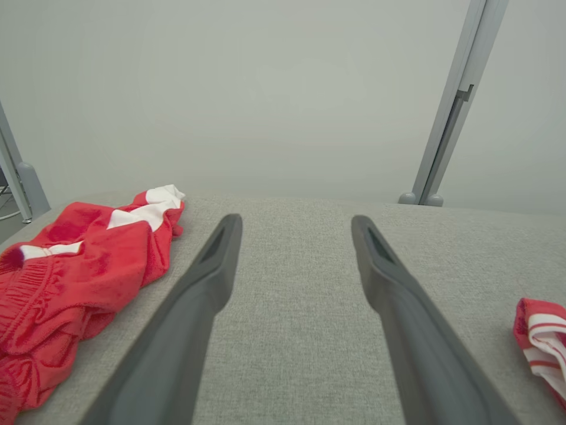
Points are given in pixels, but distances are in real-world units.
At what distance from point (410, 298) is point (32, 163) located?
3.114ft

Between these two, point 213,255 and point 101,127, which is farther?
point 101,127

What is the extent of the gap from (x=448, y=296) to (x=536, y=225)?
24.7 centimetres

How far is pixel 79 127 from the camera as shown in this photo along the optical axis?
0.68 metres

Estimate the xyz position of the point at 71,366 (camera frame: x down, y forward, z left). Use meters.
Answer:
(0.098, 0.190, 0.135)

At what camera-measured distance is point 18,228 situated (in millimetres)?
920

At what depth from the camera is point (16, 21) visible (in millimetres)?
563

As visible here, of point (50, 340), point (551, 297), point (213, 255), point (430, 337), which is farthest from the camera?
point (551, 297)

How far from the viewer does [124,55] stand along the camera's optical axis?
23.02 inches

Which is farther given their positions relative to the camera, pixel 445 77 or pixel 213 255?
pixel 445 77

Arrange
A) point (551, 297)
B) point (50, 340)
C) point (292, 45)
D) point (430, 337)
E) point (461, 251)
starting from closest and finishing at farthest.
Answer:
point (430, 337)
point (50, 340)
point (551, 297)
point (461, 251)
point (292, 45)

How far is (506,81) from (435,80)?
0.14 m

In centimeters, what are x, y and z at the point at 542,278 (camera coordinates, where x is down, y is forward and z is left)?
(6.8, 26.7, -26.4)

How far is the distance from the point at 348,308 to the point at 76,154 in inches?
29.99

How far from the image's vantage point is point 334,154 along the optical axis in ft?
2.15

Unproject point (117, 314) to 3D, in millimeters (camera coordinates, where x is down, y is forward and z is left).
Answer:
(79, 233, 128)

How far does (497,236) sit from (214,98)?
1.856 feet

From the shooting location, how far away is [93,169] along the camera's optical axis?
0.73m

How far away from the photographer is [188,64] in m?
0.58

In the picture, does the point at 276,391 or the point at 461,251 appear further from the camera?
the point at 461,251

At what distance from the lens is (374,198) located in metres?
0.70

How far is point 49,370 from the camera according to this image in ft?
0.57

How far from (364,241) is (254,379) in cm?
15.0
